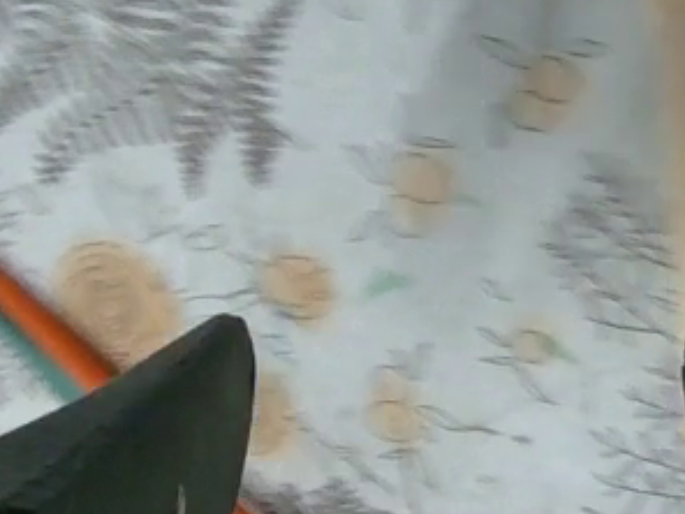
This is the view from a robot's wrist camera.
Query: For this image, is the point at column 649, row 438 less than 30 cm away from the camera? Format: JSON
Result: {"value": true}
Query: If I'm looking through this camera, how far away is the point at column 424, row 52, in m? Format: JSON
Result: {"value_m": 0.204}
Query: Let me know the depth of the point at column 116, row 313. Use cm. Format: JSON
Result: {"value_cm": 26.9}
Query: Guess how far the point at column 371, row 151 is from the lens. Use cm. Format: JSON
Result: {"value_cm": 21.8}
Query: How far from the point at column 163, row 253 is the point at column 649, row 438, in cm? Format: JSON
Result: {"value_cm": 12.5}
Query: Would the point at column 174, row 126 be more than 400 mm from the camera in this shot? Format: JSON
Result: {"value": false}
